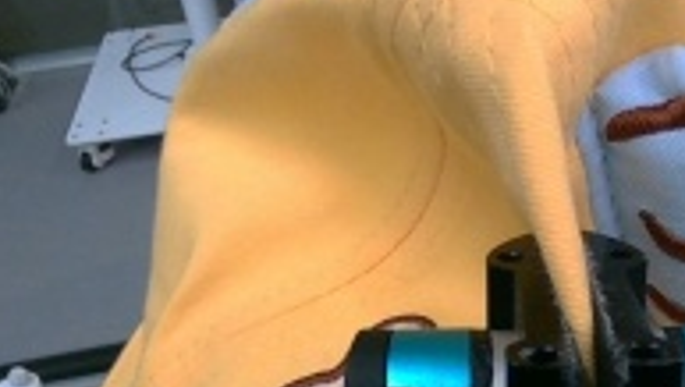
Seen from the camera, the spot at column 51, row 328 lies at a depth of 175.3 centimeters.
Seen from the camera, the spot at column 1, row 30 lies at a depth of 243.9 centimeters.
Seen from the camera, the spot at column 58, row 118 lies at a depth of 248.7 centimeters.
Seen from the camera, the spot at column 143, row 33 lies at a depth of 247.1 centimeters.
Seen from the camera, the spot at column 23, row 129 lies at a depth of 246.6 centimeters.
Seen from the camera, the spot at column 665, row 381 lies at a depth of 7.5 centimeters.
